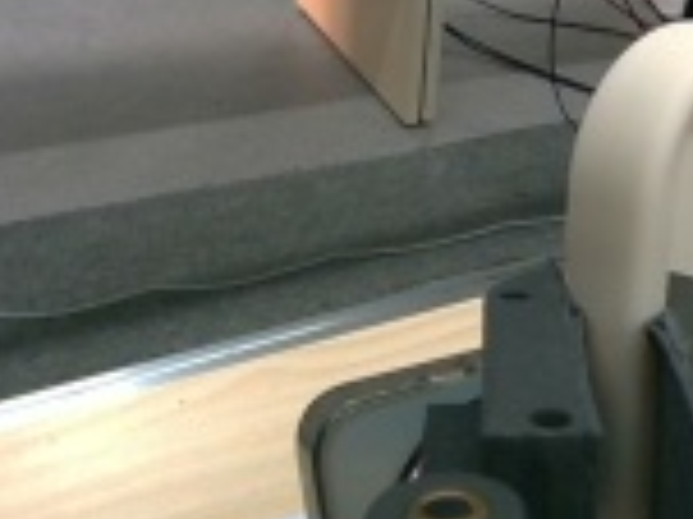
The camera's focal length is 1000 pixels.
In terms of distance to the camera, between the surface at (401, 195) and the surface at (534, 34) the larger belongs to the surface at (534, 34).
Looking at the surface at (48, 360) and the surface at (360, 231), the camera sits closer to the surface at (48, 360).
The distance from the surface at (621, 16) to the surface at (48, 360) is 1.51 m.
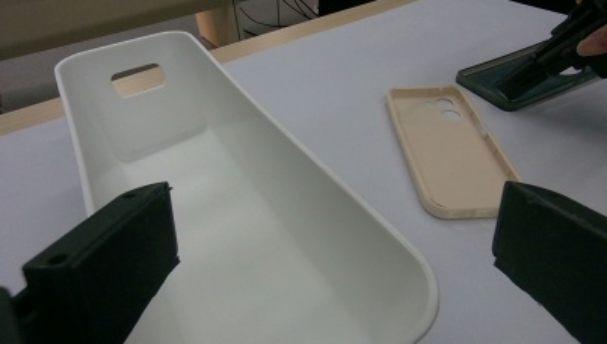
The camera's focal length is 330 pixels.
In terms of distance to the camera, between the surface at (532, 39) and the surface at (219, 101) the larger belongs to the surface at (532, 39).
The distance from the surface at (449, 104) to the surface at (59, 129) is 0.41 m.
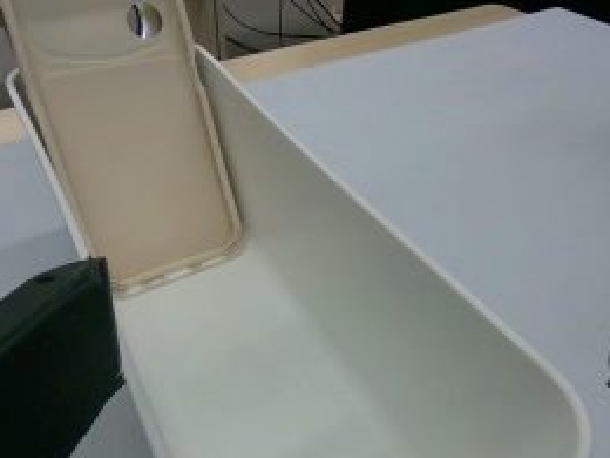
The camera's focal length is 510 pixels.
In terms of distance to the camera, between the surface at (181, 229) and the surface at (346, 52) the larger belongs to the surface at (346, 52).
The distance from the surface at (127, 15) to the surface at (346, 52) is 0.34 m.
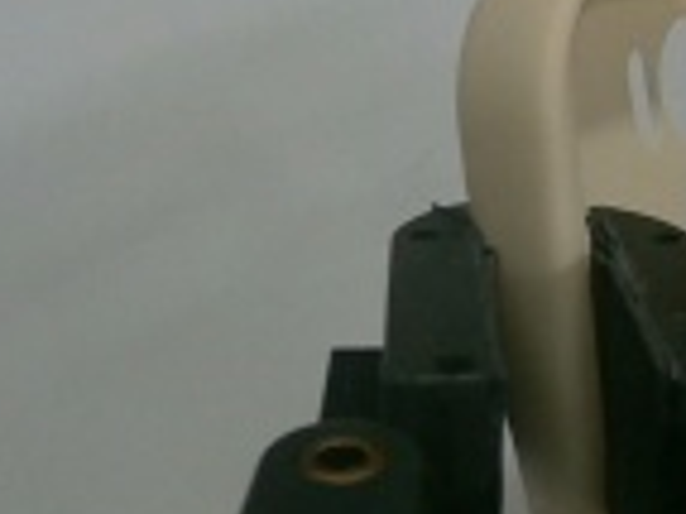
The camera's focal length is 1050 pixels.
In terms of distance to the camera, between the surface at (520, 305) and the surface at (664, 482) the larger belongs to the surface at (520, 305).
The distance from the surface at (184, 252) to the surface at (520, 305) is 0.17 m.
